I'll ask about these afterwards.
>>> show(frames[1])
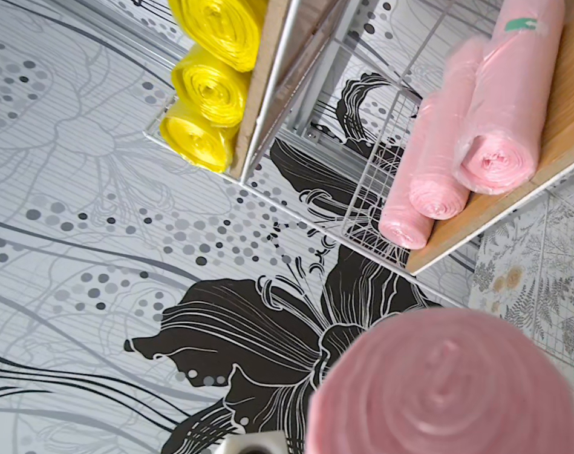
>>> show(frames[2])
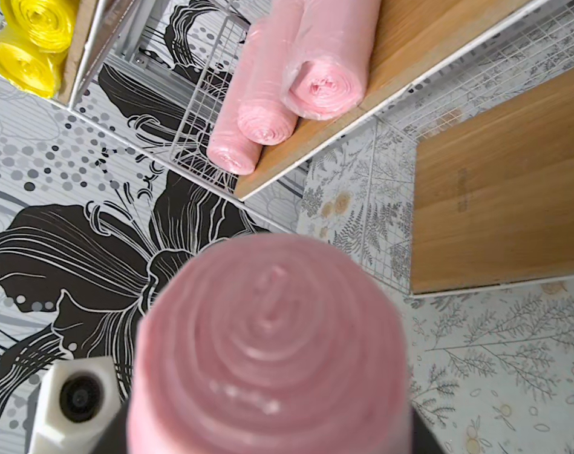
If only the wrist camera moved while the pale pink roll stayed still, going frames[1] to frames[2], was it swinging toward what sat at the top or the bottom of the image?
the bottom
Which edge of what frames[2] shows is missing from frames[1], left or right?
right
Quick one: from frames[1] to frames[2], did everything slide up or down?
up
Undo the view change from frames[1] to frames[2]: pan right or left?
left
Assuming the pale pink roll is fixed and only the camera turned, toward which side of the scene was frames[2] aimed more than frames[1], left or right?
right
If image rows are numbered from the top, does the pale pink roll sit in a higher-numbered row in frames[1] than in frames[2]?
yes
